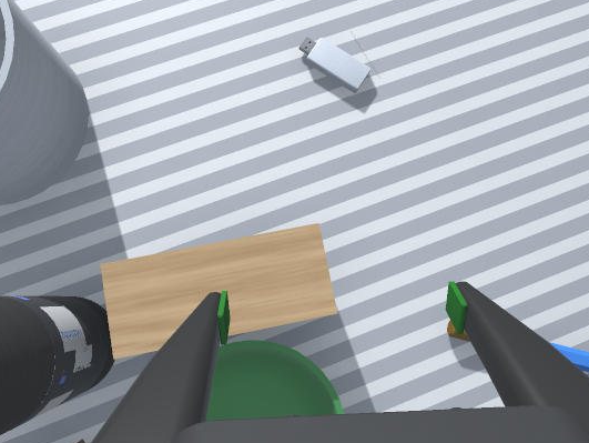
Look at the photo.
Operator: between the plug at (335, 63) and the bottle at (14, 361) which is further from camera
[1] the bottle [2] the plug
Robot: [2] the plug
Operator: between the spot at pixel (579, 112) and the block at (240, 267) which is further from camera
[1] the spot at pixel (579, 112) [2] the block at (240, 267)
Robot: [1] the spot at pixel (579, 112)
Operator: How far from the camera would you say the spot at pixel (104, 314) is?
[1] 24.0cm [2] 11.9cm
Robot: [1] 24.0cm
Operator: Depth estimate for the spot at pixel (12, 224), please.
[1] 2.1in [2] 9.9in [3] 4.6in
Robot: [2] 9.9in
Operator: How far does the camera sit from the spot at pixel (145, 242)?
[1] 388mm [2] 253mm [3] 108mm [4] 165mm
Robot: [2] 253mm
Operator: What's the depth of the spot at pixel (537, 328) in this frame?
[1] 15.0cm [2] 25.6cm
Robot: [2] 25.6cm
